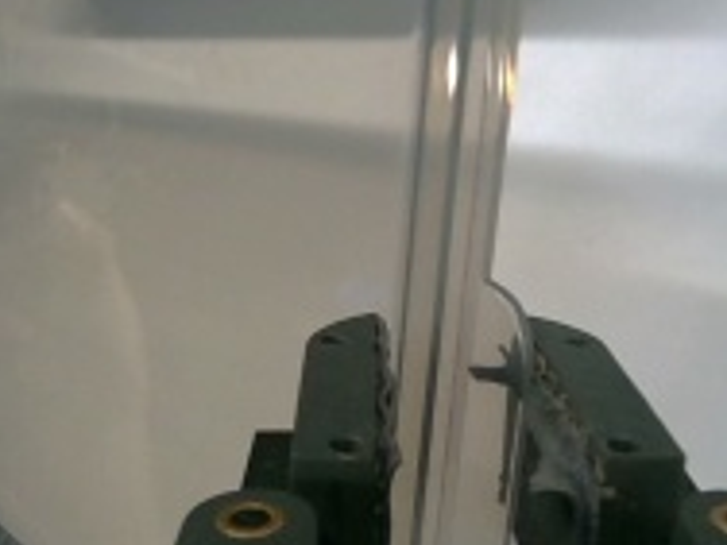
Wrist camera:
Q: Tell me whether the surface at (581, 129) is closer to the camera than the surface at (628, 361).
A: No.
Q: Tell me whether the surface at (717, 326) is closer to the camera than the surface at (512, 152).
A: Yes.
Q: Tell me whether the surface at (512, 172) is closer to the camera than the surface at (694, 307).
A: No.
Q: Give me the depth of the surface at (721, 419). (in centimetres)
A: 13.3 centimeters.
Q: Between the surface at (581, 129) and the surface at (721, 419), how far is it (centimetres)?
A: 7.1 centimeters.
